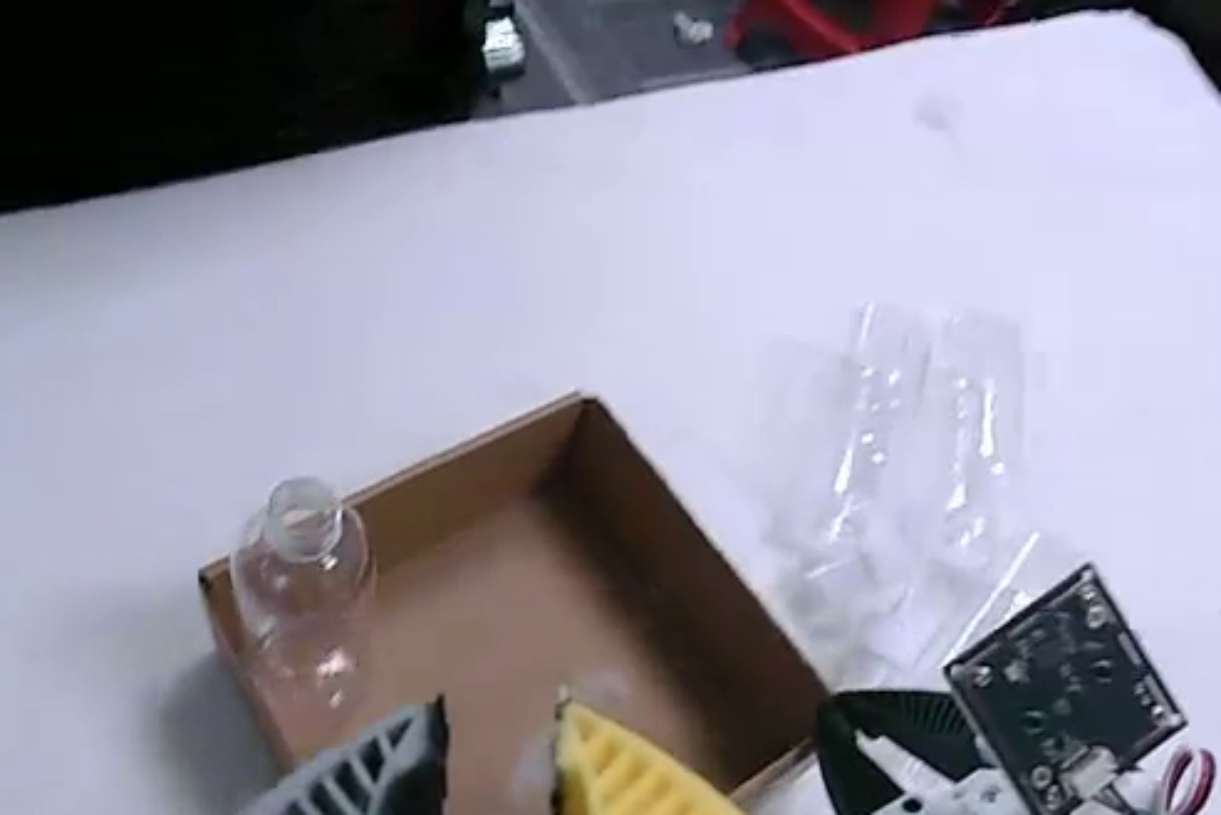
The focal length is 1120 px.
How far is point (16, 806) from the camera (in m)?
0.37
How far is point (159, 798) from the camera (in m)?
0.38
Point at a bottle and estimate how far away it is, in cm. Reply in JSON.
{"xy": [303, 573], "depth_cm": 33.1}
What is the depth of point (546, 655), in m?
0.42
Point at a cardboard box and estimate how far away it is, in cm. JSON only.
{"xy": [546, 570], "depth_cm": 43.2}
